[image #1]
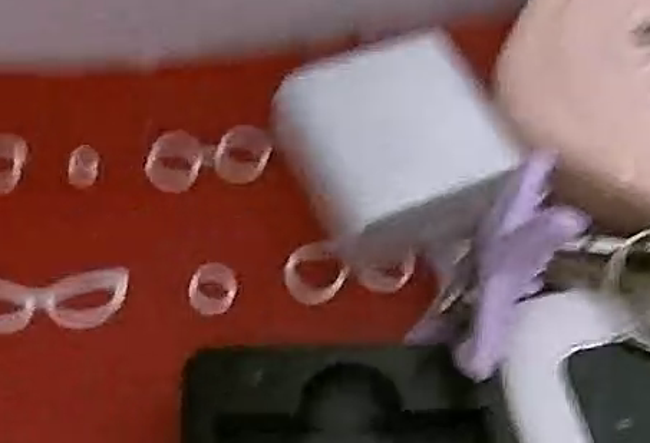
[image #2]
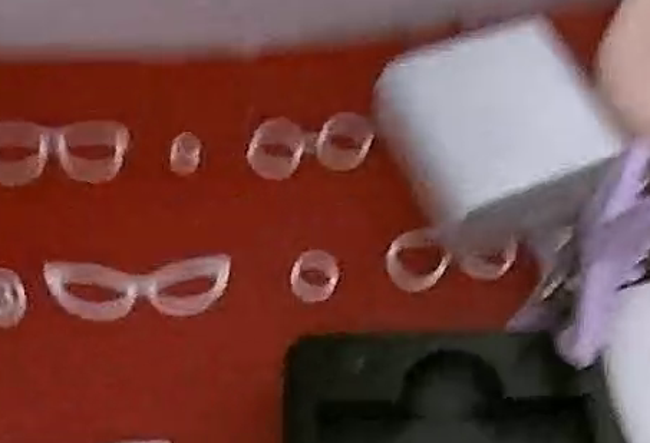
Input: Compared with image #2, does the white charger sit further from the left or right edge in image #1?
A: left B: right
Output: B
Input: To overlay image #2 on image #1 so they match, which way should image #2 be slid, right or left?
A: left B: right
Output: A
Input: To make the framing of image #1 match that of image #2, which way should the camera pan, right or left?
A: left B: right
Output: A
